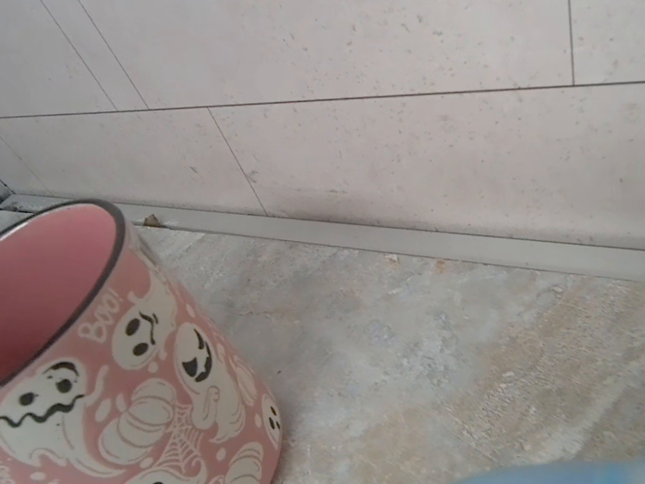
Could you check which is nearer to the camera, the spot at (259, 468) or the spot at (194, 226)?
spot at (259, 468)
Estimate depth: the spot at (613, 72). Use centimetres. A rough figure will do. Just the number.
19
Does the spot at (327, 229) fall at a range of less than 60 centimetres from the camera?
yep
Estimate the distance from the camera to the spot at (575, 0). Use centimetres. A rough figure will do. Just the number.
18
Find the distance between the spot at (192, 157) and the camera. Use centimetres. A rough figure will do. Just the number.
39
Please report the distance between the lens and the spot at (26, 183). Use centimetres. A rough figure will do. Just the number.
57
